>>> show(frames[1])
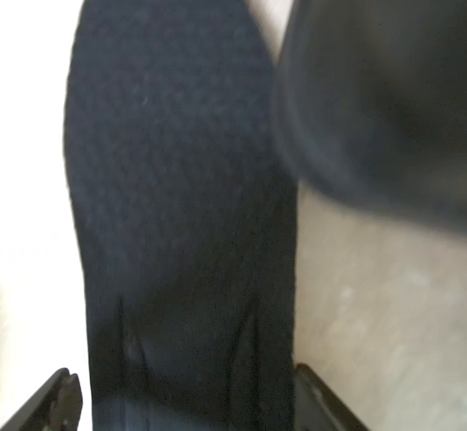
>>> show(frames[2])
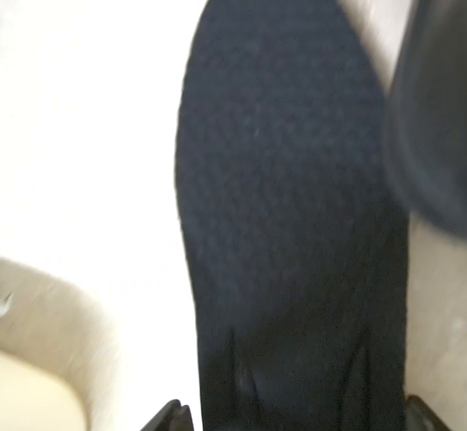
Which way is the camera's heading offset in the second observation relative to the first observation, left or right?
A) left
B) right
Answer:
A
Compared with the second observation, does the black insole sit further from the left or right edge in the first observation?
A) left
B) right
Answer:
B
